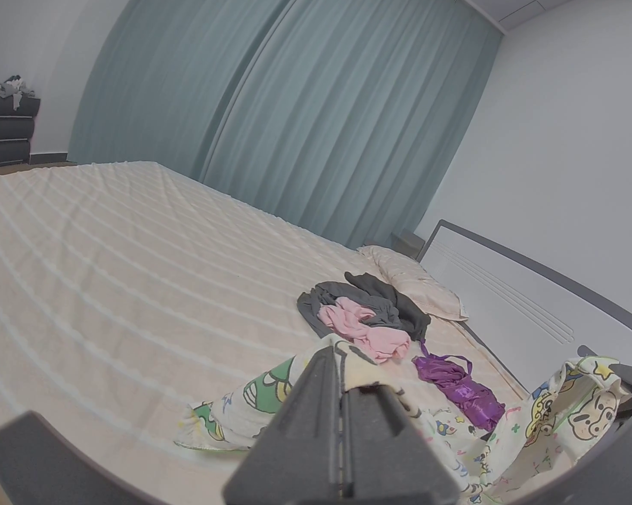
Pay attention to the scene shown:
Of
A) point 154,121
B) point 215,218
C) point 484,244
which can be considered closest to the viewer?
point 215,218

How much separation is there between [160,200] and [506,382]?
5.073 ft

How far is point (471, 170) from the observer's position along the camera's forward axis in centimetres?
130.8

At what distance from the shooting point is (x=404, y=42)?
121.8 cm

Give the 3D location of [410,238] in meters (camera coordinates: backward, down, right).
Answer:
(-1.716, -0.109, 0.764)

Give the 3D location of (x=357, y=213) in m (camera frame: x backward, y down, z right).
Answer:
(-1.703, -0.304, 0.318)

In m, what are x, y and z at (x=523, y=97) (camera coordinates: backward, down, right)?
(-0.892, -1.025, 1.372)

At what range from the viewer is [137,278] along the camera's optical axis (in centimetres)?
42.2

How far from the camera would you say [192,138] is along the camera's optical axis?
4.666 feet

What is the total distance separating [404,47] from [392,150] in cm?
87.2

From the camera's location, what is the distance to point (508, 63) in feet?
3.406

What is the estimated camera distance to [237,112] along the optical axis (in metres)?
1.396

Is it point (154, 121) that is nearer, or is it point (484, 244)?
point (484, 244)

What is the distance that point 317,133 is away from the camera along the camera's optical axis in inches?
58.27

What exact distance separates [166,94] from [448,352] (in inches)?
92.19

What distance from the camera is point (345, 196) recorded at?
1653 mm

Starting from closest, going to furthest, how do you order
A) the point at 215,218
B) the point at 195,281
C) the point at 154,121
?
the point at 195,281
the point at 215,218
the point at 154,121

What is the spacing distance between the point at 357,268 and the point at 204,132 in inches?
56.29

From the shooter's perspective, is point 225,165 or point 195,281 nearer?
point 195,281

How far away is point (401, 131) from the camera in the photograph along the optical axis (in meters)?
1.500

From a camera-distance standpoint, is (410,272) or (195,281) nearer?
(195,281)

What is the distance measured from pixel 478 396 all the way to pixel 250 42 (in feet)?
7.367

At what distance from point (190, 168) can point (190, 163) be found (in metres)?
0.038
